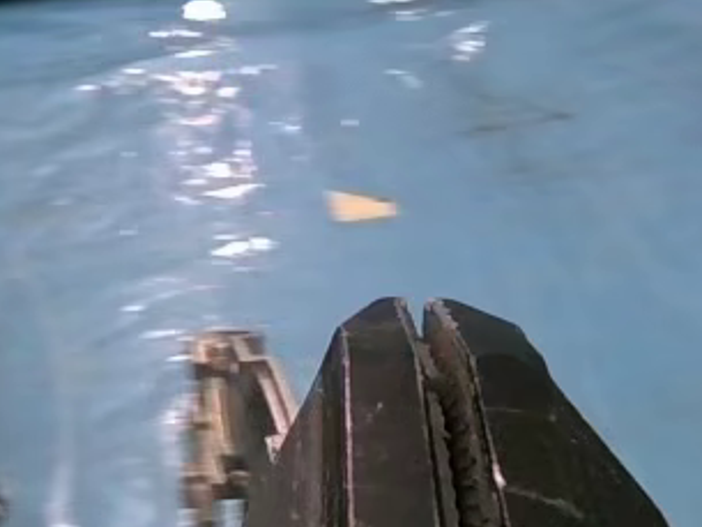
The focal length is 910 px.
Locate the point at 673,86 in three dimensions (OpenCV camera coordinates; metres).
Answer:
(0.149, -0.082, 0.424)

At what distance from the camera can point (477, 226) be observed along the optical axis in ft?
1.146

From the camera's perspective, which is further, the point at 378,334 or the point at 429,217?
the point at 429,217

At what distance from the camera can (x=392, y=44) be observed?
1.651ft

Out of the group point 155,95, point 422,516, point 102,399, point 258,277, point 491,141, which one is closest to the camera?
point 422,516

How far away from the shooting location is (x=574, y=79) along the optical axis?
44.4 centimetres

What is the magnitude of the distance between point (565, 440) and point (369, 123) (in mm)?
365

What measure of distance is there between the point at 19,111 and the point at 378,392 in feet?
1.524

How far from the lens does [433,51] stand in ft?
1.610

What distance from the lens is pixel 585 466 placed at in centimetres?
7.2

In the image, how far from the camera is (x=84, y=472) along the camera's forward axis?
0.265 metres

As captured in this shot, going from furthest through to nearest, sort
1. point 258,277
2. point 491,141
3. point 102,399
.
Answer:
point 491,141 → point 258,277 → point 102,399

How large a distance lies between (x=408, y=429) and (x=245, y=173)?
0.338 m

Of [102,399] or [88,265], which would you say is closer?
[102,399]

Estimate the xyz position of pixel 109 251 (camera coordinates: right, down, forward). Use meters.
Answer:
(-0.098, -0.004, 0.364)

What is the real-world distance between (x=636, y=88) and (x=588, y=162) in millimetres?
71

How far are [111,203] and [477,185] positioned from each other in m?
0.159

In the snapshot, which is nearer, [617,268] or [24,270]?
[617,268]

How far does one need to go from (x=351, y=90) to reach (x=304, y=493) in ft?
1.326

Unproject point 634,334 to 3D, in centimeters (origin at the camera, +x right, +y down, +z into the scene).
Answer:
(8.9, 2.3, 28.9)

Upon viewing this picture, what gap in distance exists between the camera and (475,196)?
0.367 metres

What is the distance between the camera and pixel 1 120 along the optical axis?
0.483 meters

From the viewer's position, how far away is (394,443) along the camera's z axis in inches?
2.84
